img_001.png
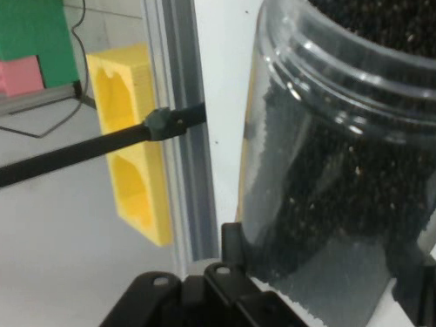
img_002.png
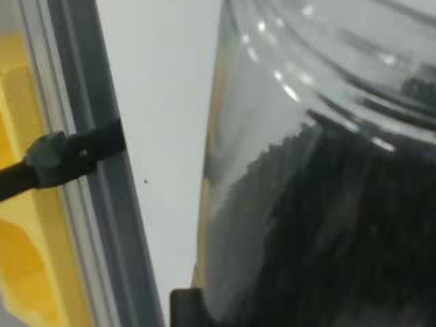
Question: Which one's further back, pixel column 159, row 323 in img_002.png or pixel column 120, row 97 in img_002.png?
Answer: pixel column 159, row 323 in img_002.png

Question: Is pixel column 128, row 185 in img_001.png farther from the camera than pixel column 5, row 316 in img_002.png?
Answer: No.

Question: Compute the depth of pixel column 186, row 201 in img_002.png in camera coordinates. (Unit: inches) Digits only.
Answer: 21.1

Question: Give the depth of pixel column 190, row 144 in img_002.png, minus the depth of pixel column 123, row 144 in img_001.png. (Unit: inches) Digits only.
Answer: -3.1

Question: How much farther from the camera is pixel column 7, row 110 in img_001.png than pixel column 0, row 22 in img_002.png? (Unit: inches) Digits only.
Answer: 11.2

